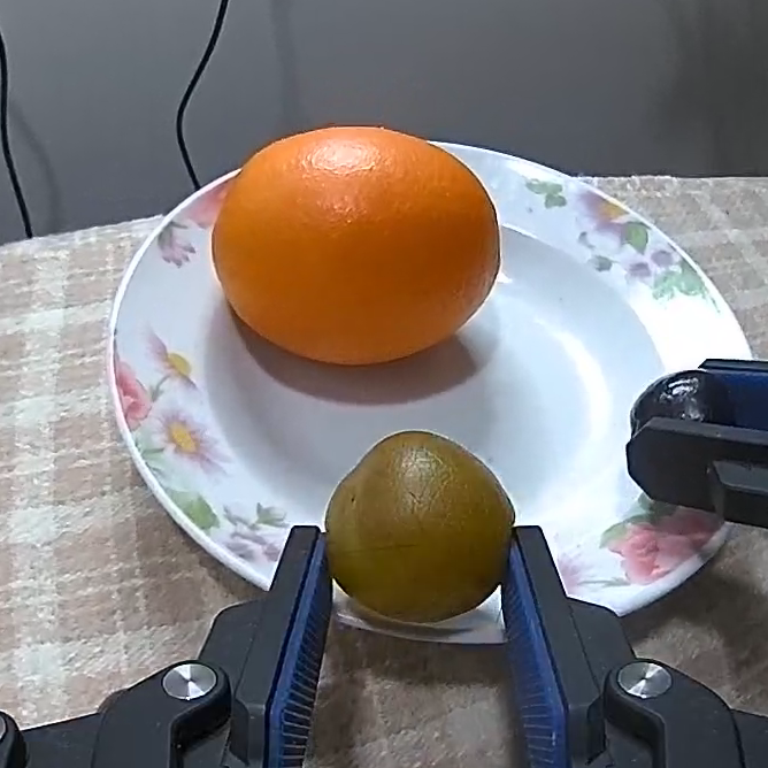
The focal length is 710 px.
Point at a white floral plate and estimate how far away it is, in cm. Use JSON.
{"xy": [242, 434], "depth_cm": 17.1}
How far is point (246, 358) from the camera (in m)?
0.193
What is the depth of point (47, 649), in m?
0.139
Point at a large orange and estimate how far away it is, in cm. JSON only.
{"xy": [356, 246], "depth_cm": 16.5}
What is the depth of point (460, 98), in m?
0.459
